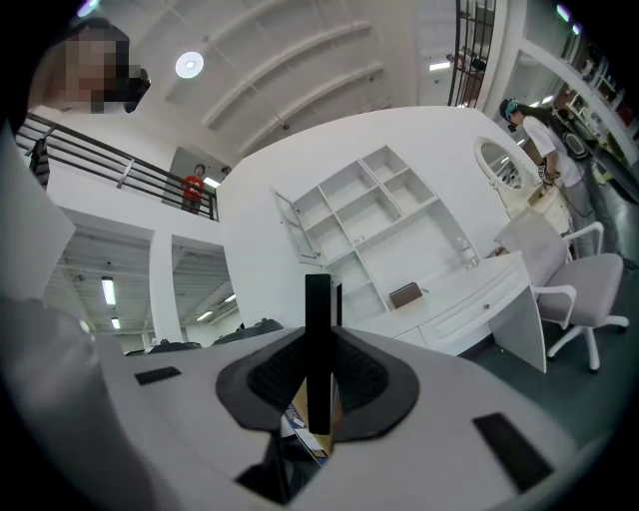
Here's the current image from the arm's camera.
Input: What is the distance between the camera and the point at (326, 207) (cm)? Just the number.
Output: 139.4
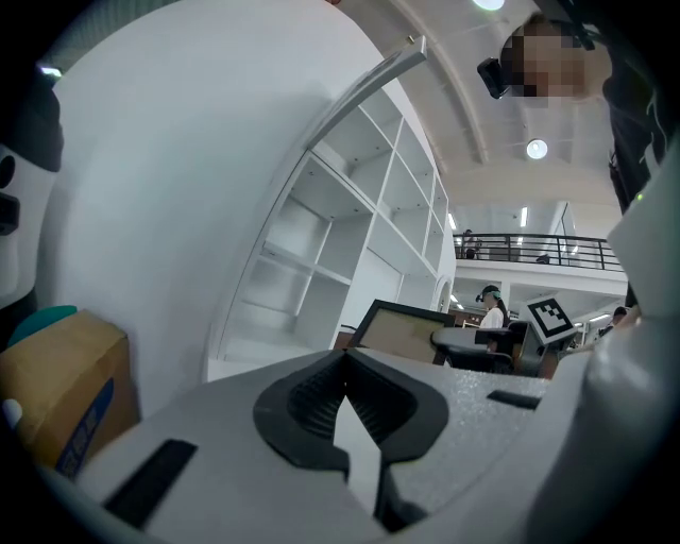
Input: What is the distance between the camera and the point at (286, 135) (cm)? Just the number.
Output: 50.4
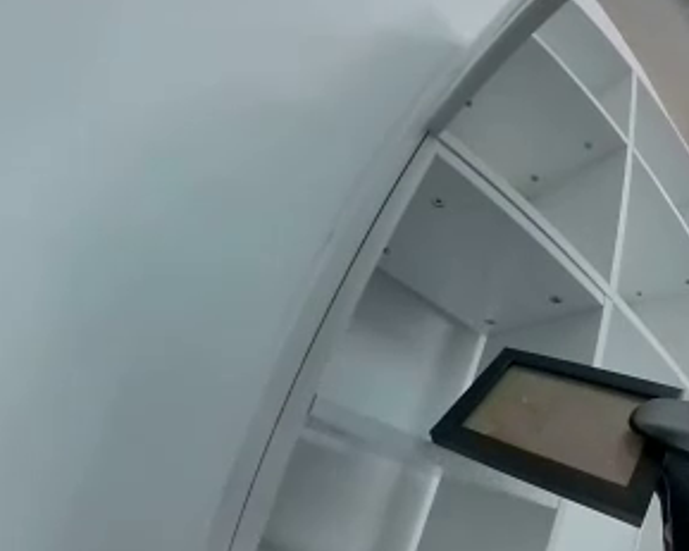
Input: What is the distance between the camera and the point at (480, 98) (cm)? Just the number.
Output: 60.3
